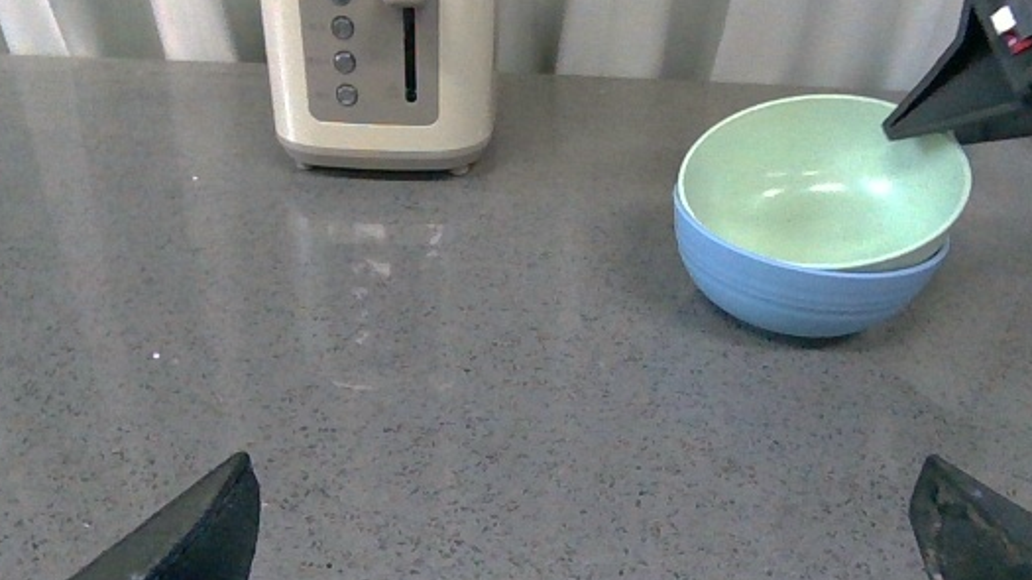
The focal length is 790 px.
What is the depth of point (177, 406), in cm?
33.4
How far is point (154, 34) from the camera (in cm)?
76.7
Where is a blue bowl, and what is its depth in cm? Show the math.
Position in the image: (773, 295)
Endpoints: (680, 253), (914, 296)
Span in the image = √((914 − 680)² + (296 − 253)²) = 238 px
Physical span ≈ 10.9 cm
Depth = focal length × physical span ÷ span in the image = 790 × 10.9 ÷ 238 = 36.2 cm
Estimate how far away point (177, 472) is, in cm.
30.1
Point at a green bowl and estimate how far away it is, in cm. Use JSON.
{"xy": [801, 179], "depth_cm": 44.3}
